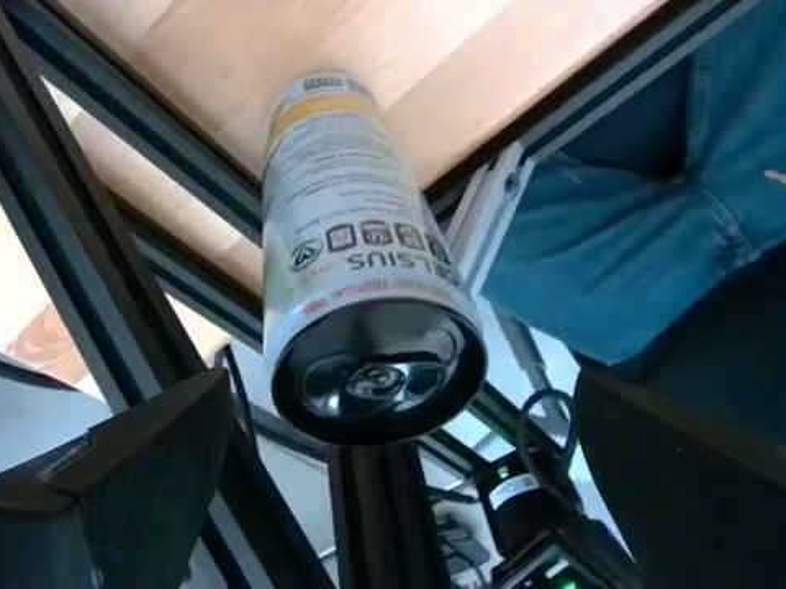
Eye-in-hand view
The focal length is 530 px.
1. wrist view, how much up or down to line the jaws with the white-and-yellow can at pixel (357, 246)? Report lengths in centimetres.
up 2.2
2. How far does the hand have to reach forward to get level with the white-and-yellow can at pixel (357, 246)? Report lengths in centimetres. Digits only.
3.3
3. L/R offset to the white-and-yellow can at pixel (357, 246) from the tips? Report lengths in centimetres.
left 0.5
